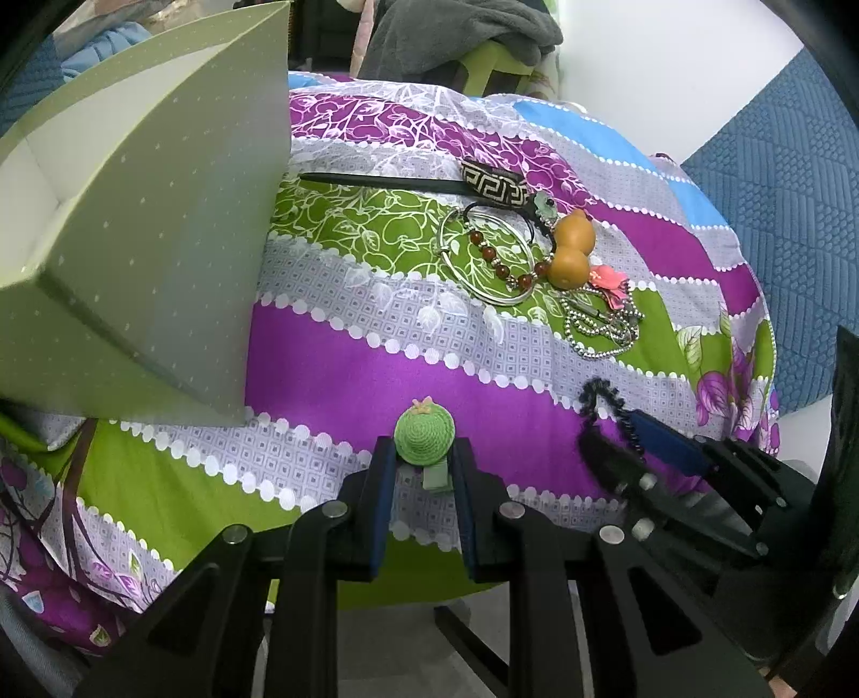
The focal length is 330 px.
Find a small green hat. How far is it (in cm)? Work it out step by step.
Pixel: (424, 430)
Opposite edges: (404, 460), (444, 408)
Span in the image = sqrt((444 - 404)^2 + (460 - 408)^2) = 66 px
Physical span: about 2.5 cm
Distance from the camera = focal length * physical span / span in the image = 330 * 2.5 / 66 = 12.5 cm
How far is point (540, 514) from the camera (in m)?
0.07
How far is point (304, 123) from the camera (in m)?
0.18
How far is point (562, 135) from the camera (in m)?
0.24
